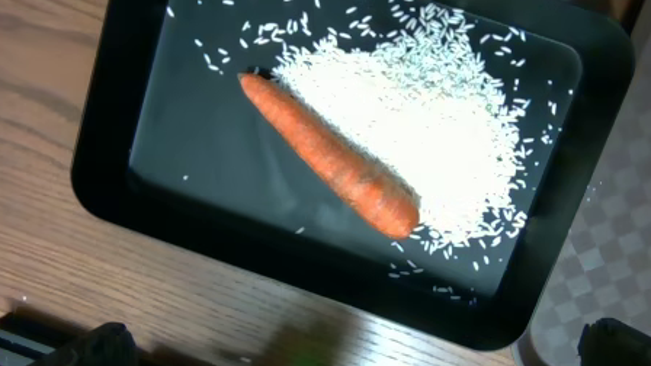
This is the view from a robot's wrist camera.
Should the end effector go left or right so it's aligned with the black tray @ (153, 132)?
Left, no doubt.

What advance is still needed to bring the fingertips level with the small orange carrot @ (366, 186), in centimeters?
17 cm more.

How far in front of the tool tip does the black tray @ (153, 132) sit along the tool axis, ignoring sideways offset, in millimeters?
Around 211 mm forward.

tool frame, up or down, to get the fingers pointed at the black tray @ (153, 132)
In the gripper's own frame, pointing straight at the black tray @ (153, 132) requires the gripper to move down.

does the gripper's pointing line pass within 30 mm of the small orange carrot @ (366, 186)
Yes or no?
No.

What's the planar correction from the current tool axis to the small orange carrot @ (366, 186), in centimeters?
Move the gripper 1 cm right and 5 cm down.

